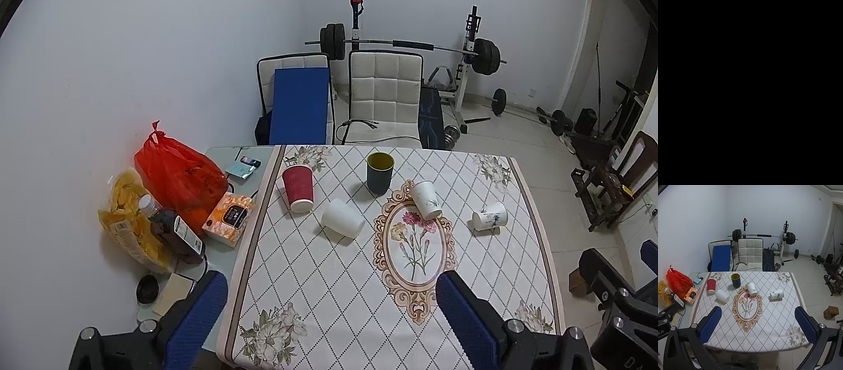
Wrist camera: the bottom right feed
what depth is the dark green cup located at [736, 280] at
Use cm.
~68.4 cm

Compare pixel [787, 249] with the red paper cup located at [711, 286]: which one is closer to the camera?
The red paper cup located at [711, 286]

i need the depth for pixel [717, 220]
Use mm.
~1496 mm

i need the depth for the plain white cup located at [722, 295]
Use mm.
~623 mm

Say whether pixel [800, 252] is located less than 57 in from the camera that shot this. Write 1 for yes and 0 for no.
0

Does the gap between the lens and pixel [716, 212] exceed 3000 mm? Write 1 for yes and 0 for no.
0

